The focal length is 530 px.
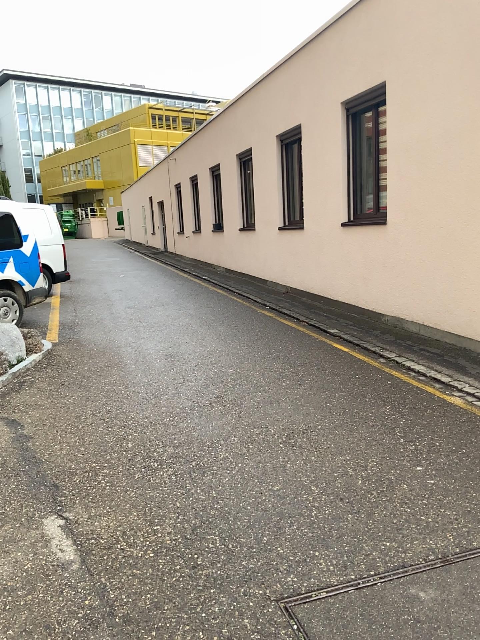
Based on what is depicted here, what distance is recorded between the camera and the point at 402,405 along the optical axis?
4.34 metres

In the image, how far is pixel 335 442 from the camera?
11.9ft

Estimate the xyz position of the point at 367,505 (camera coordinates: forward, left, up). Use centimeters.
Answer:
(284, -69, -103)

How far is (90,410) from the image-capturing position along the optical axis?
14.1 ft

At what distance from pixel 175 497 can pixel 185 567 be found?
2.00 feet

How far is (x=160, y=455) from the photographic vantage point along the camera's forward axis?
3.48m

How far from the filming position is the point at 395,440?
12.0ft

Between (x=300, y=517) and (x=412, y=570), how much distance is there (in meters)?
0.61

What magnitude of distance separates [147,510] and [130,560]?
41 cm

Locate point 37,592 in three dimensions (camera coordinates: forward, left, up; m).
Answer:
(2.24, 0.85, -1.18)

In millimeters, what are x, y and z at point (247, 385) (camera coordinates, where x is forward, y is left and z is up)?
(4809, -77, -652)

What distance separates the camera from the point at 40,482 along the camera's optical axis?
3.15m

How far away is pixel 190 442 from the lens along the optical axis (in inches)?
144

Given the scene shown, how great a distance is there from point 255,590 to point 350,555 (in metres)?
0.49

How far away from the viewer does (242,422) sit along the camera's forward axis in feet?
13.1

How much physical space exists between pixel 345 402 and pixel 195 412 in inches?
48.6

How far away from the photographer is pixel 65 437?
12.4ft
